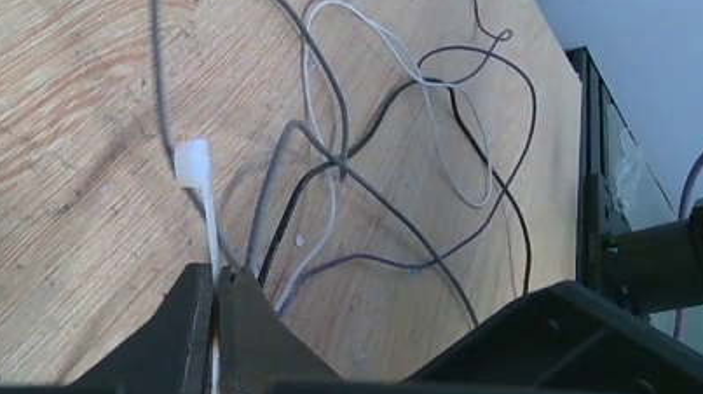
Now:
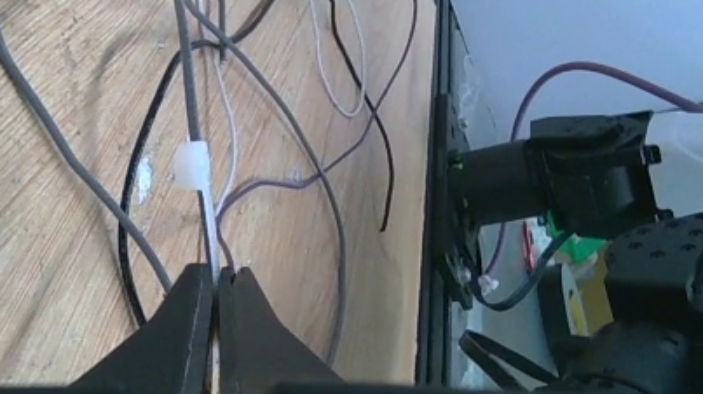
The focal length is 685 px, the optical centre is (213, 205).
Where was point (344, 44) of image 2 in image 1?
[469, 129]
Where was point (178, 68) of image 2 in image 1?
[285, 177]
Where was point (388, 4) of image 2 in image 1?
[518, 91]
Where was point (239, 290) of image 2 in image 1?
on the gripper
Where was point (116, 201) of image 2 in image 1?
hidden
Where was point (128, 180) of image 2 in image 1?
hidden
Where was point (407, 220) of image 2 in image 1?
hidden
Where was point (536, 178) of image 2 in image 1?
out of view
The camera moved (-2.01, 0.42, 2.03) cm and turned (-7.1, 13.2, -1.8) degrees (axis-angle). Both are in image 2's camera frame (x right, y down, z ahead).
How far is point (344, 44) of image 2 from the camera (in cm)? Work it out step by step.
Match in image 1: (469, 129)
Lens distortion: small
Corrected for the turn = (469, 129) rotated by (7.1, -13.2, 1.8) degrees = (307, 53)
Parallax in x = 307 − 344 = -37 px
Pixels from centre = 307 − 213 = 94 px
Depth = (focal length × move right − pixels from centre × move ahead) ÷ parallax = (685 × (-2.01) − 94 × 2.03) ÷ (-37) = (-1376.85 − 190.82) ÷ (-37) = -1567.67 ÷ (-37) = 42.4 cm
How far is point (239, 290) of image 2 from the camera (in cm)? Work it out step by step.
Match in image 1: it moves with the camera, so can't triangulate
Depth by eye ≈ 12.2 cm
